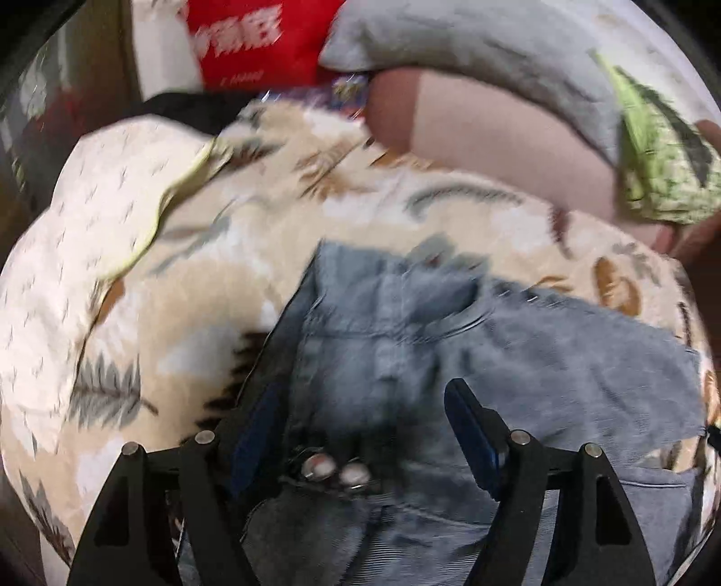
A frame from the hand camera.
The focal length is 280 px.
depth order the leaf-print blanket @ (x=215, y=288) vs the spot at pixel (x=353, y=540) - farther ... the leaf-print blanket @ (x=215, y=288)
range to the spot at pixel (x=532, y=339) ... 18.4 centimeters
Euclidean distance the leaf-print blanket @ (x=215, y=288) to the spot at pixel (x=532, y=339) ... 24.1 centimeters
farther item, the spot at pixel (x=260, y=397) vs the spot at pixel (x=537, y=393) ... the spot at pixel (x=537, y=393)
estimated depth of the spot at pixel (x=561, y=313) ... 22.1 centimeters
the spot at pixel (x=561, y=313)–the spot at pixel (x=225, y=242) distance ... 31.4 centimeters
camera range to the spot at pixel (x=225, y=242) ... 20.1 centimeters
